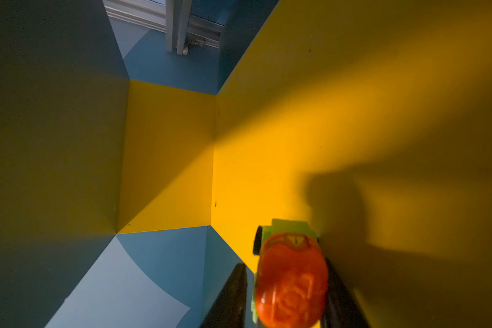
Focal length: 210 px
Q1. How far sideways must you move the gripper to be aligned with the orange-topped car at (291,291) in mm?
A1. Roughly 6 mm to the right for the orange-topped car at (291,291).

